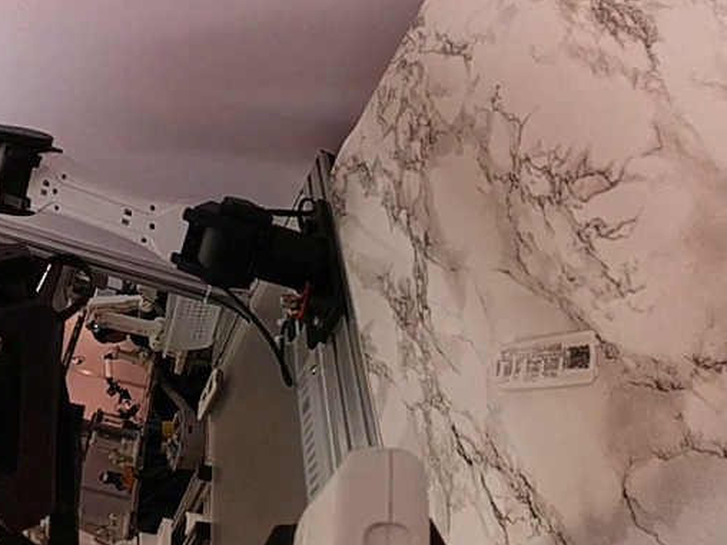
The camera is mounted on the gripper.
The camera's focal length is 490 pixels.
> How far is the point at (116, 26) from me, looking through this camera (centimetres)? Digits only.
51.5
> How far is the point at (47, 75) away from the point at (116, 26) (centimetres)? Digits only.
12.3
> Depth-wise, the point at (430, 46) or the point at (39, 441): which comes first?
point at (39, 441)
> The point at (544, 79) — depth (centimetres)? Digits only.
27.8
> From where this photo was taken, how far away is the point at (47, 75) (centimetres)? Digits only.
53.3
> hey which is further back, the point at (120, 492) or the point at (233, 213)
point at (120, 492)
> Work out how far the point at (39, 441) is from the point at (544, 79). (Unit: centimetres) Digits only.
31.2
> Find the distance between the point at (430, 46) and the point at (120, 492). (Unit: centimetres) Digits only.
367.6
